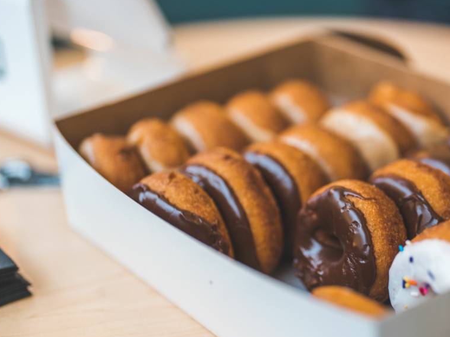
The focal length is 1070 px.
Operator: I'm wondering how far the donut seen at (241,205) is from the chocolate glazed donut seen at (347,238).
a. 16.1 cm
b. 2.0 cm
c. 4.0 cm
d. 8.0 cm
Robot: d
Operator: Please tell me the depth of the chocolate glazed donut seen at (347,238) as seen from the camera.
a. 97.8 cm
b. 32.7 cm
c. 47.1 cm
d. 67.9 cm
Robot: d
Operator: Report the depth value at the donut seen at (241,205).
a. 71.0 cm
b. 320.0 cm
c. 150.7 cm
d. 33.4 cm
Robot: a
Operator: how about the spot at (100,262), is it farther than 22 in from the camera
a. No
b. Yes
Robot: b
